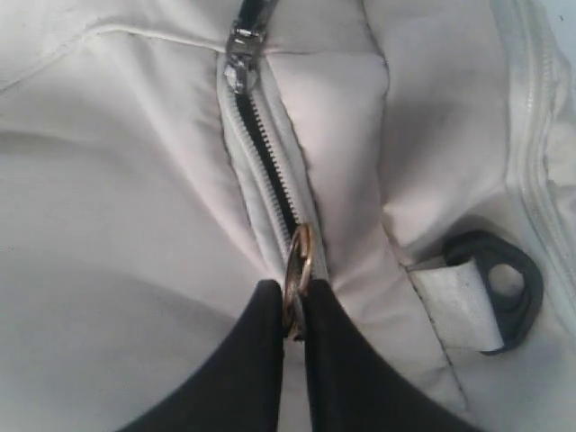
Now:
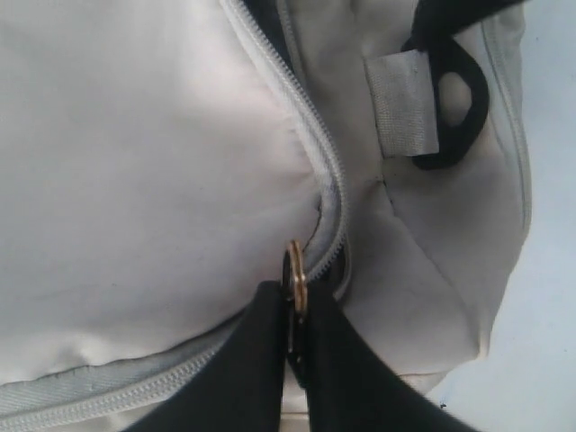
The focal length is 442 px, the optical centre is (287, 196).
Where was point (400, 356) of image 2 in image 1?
out of view
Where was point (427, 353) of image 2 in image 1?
out of view
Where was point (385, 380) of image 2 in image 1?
on the gripper
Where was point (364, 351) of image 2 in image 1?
on the gripper
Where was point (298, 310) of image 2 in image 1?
on the gripper
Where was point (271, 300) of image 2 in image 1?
on the gripper
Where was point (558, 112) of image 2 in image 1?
out of view
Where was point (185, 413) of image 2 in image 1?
on the gripper
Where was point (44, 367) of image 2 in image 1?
out of view
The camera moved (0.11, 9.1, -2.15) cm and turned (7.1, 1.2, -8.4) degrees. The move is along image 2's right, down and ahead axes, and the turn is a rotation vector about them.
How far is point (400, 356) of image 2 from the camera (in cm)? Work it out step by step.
In image 1: out of view, so can't triangulate
Estimated depth ≈ 13.8 cm
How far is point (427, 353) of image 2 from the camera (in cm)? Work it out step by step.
In image 1: out of view, so can't triangulate
Estimated depth ≈ 13.9 cm
